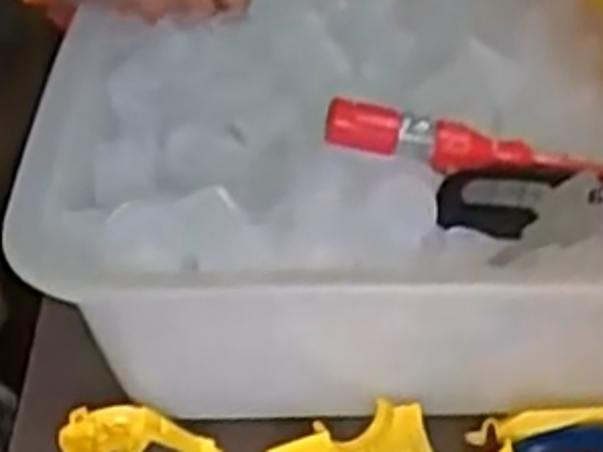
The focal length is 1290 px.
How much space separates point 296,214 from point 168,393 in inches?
3.42

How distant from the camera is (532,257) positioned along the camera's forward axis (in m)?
0.472

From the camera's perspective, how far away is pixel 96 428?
50.2 cm

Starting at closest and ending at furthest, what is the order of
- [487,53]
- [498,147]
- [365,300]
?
1. [365,300]
2. [498,147]
3. [487,53]

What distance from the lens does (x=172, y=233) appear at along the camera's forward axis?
1.595ft

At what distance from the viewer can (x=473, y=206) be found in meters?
0.488

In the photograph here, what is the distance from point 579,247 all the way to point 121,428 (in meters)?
0.189

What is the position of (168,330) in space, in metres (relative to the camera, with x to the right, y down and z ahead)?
(-0.048, 0.038, 0.467)

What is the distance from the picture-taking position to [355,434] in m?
0.510

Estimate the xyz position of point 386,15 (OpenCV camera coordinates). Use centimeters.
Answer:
(4.1, -10.2, 64.1)

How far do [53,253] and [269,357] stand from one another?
9.0 centimetres

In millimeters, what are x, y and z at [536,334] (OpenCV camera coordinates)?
(88, 41, 478)

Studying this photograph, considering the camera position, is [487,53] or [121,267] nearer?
[121,267]

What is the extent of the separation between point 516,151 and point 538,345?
0.260ft

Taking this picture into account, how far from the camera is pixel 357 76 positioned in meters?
0.579

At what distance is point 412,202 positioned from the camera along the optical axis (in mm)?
495

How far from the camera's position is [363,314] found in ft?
1.505

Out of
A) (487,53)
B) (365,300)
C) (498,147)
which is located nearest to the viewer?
(365,300)

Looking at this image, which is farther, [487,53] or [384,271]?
[487,53]

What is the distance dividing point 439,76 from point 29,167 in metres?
0.179

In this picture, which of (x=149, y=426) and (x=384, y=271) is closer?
(x=384, y=271)

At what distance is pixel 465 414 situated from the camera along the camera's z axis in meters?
0.519

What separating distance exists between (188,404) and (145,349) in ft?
0.139
